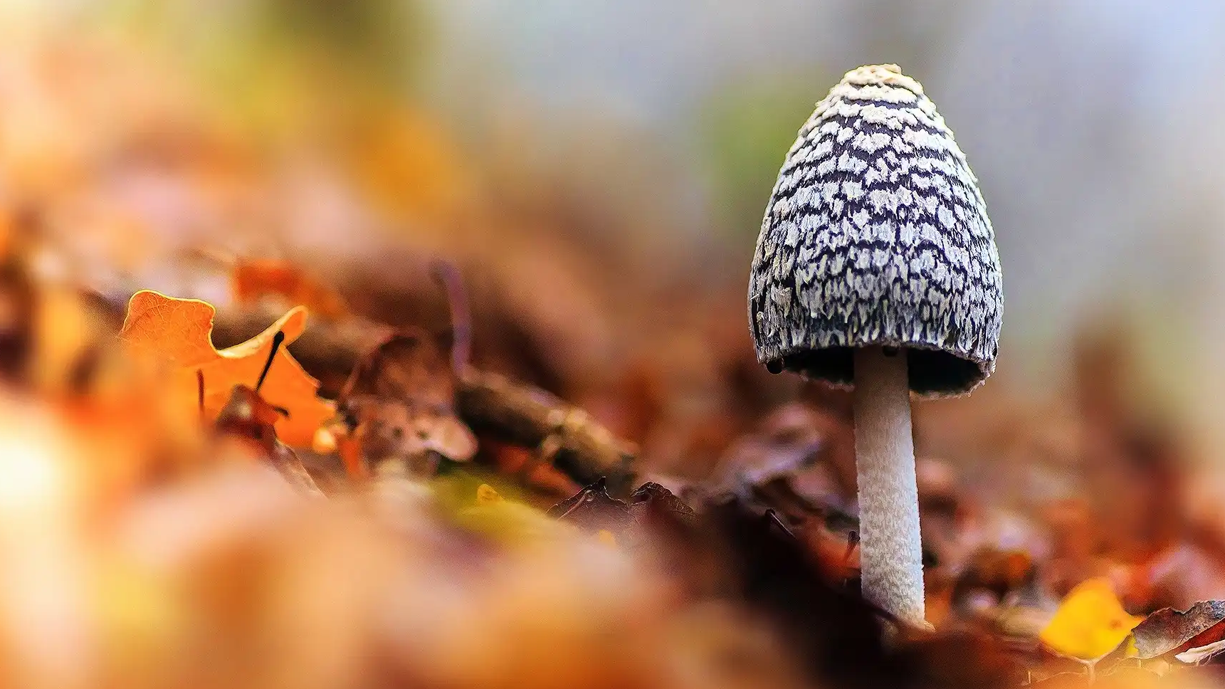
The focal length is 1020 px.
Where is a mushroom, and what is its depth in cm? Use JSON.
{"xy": [880, 290], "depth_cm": 20.0}
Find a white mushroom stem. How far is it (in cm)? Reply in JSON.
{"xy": [887, 485], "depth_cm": 22.3}
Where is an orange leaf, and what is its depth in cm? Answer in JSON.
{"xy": [224, 368], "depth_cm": 19.1}
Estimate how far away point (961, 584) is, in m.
0.293
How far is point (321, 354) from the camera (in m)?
0.241
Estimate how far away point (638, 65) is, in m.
0.300
